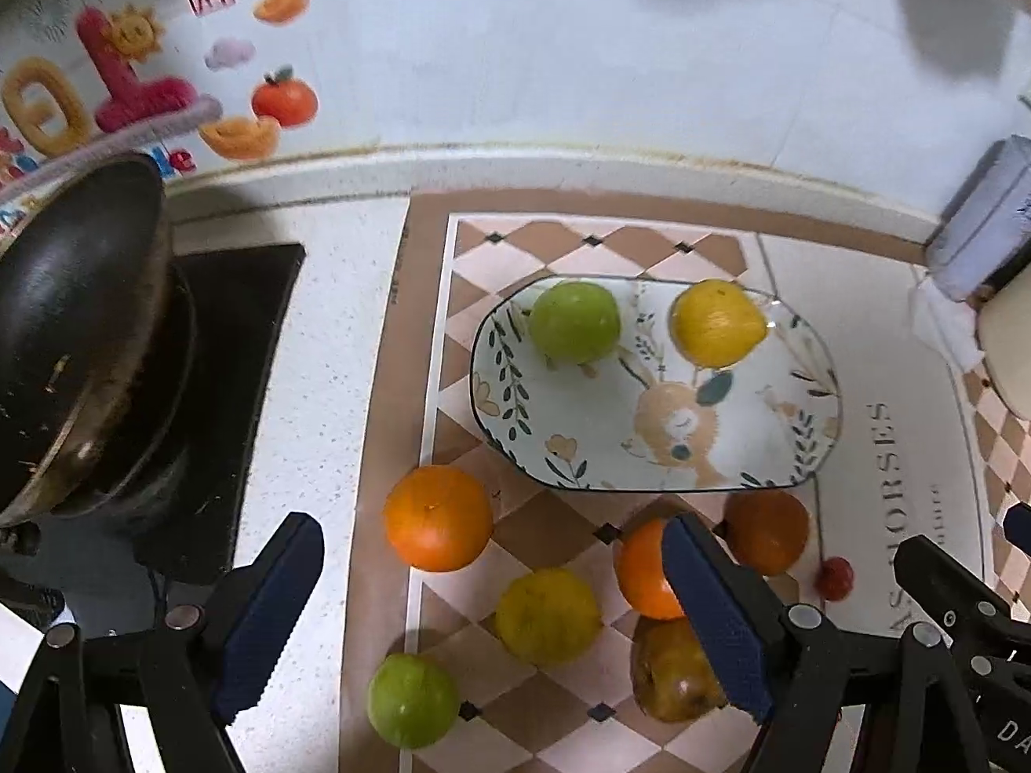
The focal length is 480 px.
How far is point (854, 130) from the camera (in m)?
0.303
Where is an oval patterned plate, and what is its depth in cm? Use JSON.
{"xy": [762, 455], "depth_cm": 29.6}
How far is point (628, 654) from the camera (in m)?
0.258
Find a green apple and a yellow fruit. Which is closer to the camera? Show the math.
Green apple: at (575, 322), depth ≈ 29.9 cm
Yellow fruit: at (548, 616), depth ≈ 22.8 cm
Comparison: 22.8 < 29.9
Answer: yellow fruit
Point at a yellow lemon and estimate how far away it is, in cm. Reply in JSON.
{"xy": [720, 323], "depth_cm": 28.4}
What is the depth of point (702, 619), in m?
0.084
